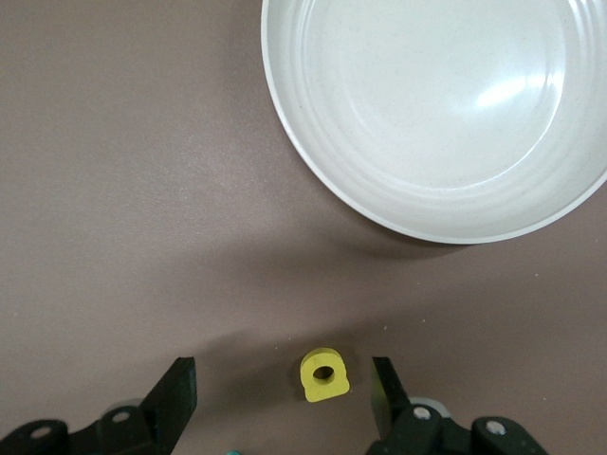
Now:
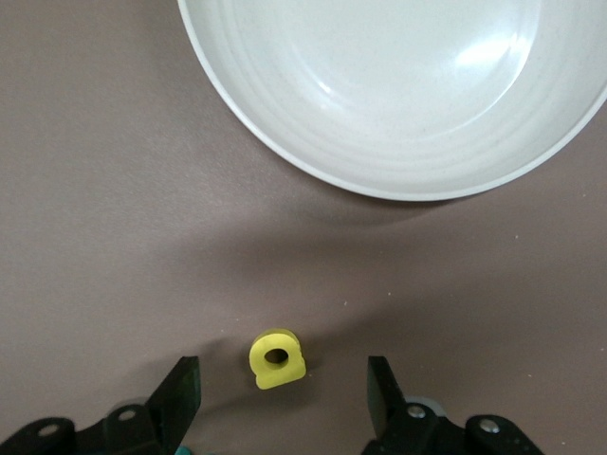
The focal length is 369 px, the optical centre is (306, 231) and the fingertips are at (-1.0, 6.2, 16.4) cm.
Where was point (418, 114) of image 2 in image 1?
[454, 163]
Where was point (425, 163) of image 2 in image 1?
[458, 209]
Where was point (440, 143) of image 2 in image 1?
[472, 191]
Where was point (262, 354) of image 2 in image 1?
[312, 371]
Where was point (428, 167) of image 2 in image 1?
[461, 213]
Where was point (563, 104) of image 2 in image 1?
[582, 163]
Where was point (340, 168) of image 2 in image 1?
[377, 205]
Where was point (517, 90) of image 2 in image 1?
[542, 148]
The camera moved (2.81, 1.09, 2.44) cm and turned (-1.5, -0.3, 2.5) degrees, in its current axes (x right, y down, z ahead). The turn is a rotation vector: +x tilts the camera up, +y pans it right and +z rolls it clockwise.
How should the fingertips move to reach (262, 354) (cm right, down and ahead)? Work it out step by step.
In image 1: (312, 371)
Lens distortion: small
With the camera's turn undone = (312, 371) rotated by (1.5, 0.3, -2.5) degrees = (320, 360)
Parallax in x = 320 - 262 = 58 px
Pixels from centre = 320 - 306 = 14 px
Depth = (focal length * move right - pixels from centre * move ahead) / parallax = (369 * 2.81 - 14 * 2.44) / 58 = (1036.89 - 34.16) / 58 = 1002.73 / 58 = 17.3 cm
Right of the camera = (x - centre x) * depth / focal length = (262 - 306) * 17.3 / 369 = -2.1 cm
Down from the camera = (y - centre y) * depth / focal length = (354 - 231) * 17.3 / 369 = 5.8 cm
Offset = (right, down, depth) - fingertips = (-2.1, 5.8, 17.3) - (-1.0, 6.2, 16.4) = (-1.1, -0.4, 0.9) cm
Between the fingers? maybe
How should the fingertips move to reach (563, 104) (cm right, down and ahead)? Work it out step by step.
In image 1: (582, 163)
Lens distortion: small
With the camera's turn undone = (582, 163) rotated by (1.5, 0.3, -2.5) degrees = (583, 141)
Parallax in y = 141 - 104 = 37 px
Pixels from centre = 141 - 231 = -90 px
Depth = (focal length * move down - pixels from centre * move ahead) / parallax = (369 * 1.09 - (-90) * 2.44) / 37 = (402.21 - (-219.6)) / 37 = 621.81 / 37 = 16.8 cm
Right of the camera ≈ 11.9 cm
Down from the camera ≈ -5.9 cm
Offset = (right, down, depth) - fingertips = (11.9, -5.9, 16.8) - (-1.0, 6.2, 16.4) = (12.9, -12.1, 0.4) cm
Between the fingers? no
